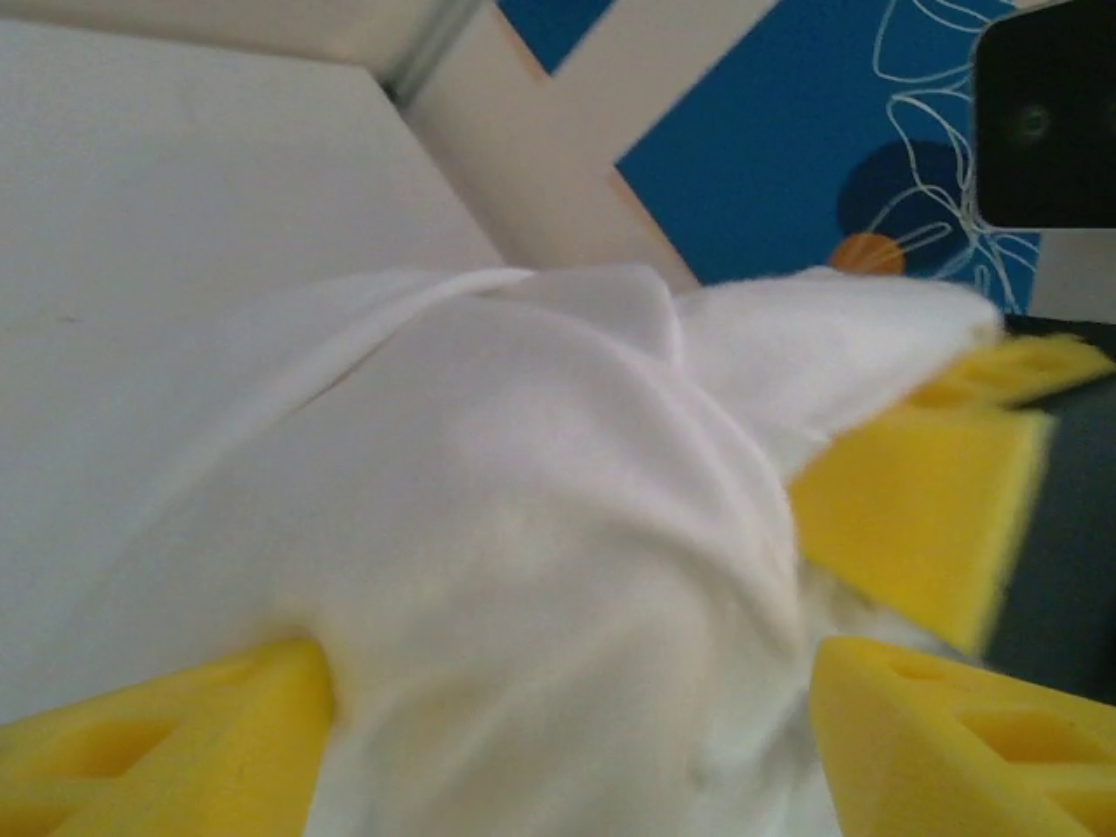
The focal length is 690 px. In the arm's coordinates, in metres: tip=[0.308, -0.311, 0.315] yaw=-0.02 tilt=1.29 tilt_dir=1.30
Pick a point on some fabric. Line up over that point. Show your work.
Fabric: pixel (640, 436)
Going straight down, the gripper lands at: (570, 672)
Error right in the picture ≈ -0.004 m
Error up in the picture ≈ 0.025 m
Picture right, in the arm's axes = (cos(yaw), sin(yaw)) = (cos(-0.02), sin(-0.02)) = (1.000, -0.020)
Picture up, in the arm's axes = (-sin(yaw), cos(yaw)) = (0.020, 1.000)
Move = error right * picture right + error up * picture up = -0.004 * (1.000, -0.020) + 0.025 * (0.020, 1.000) = (-0.004, 0.025) m
Target = tip + move = (0.308, -0.311) + (-0.004, 0.025) = (0.304, -0.286) m
Length of the move = sqrt((-0.004)^2 + 0.025^2) = 0.025 m
Already lined up (within 0.02 m)? 0.025 >= 0.02, so no
